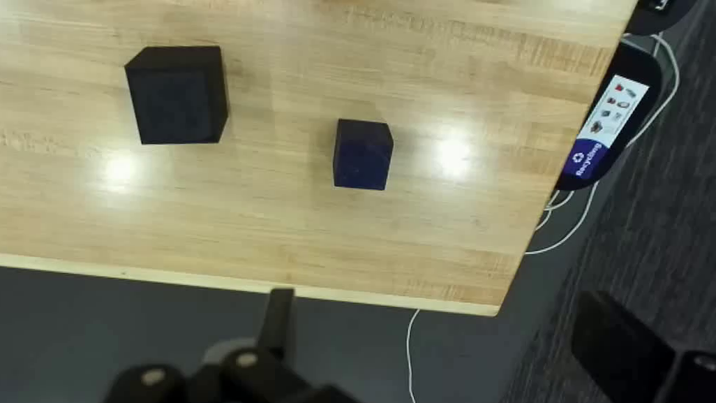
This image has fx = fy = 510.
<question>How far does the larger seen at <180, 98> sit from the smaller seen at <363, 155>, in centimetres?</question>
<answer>It comes to 16.4 centimetres.</answer>
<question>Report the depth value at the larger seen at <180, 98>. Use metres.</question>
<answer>Somewhere near 0.417 metres.</answer>
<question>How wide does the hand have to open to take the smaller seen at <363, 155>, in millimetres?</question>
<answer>It measures about 52 millimetres.</answer>
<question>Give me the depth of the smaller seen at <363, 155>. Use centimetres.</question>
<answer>Estimated at 46.6 centimetres.</answer>
